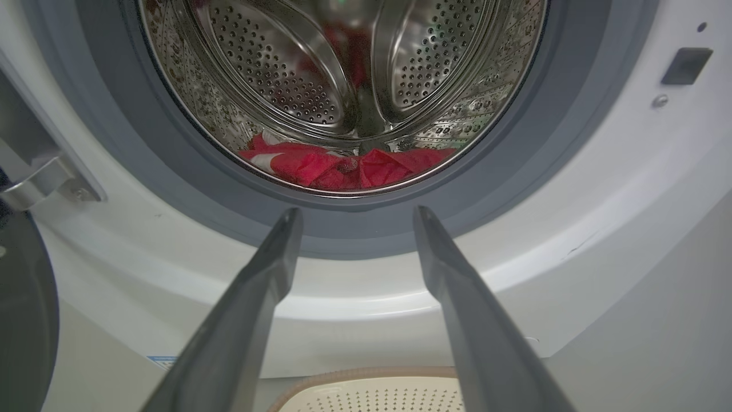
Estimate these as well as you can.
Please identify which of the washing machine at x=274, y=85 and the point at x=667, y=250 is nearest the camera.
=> point at x=667, y=250
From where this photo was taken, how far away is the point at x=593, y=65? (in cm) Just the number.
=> 16
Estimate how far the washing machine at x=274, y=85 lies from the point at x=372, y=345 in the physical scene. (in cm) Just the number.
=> 50
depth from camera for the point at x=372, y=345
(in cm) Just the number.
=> 36
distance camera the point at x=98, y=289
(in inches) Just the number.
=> 10
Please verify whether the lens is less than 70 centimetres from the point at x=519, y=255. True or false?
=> True.
